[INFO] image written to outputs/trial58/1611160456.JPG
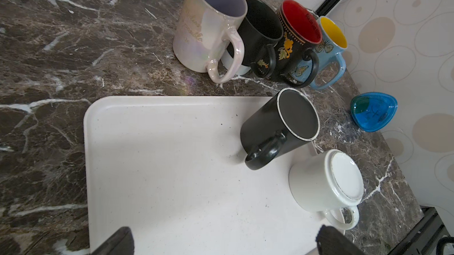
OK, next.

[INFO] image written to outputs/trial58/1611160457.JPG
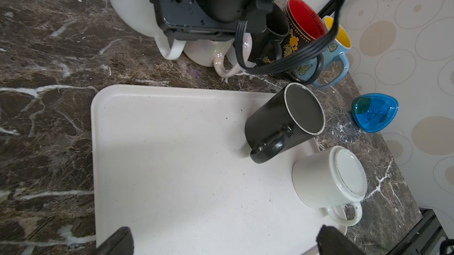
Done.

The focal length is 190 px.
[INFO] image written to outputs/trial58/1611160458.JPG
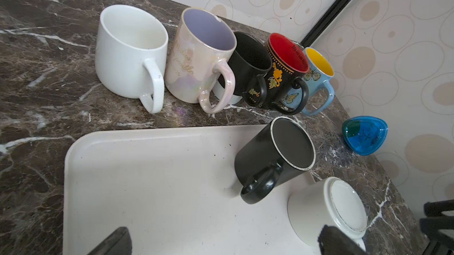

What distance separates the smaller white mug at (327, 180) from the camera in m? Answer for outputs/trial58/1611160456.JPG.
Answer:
about 0.276 m
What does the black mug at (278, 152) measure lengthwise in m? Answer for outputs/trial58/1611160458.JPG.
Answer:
about 0.124 m
